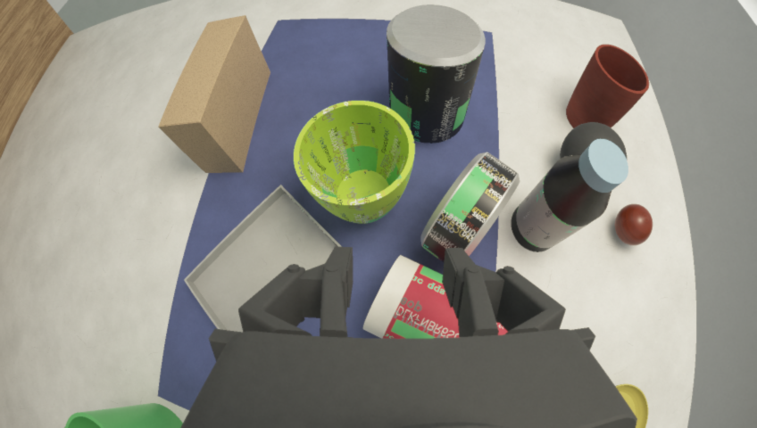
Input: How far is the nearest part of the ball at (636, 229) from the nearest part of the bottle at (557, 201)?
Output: ~6 cm
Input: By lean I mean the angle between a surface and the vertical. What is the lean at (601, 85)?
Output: ~1 degree
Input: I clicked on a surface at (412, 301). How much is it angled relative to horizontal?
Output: ~1 degree
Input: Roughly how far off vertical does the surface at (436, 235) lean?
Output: ~27 degrees
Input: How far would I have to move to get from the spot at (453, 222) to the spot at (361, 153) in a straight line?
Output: ~11 cm
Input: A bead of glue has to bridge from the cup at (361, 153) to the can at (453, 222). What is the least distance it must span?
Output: ~3 cm
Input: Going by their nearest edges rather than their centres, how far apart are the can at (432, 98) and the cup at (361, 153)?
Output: ~3 cm
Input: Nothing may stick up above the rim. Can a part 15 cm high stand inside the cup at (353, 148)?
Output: no
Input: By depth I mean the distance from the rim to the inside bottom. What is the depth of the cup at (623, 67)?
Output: ~9 cm
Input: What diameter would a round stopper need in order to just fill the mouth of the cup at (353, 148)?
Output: ~7 cm
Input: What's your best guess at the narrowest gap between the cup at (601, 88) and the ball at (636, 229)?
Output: ~8 cm
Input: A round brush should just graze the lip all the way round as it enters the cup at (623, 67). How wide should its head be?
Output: ~6 cm
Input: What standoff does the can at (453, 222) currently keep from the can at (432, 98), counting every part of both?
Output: ~5 cm
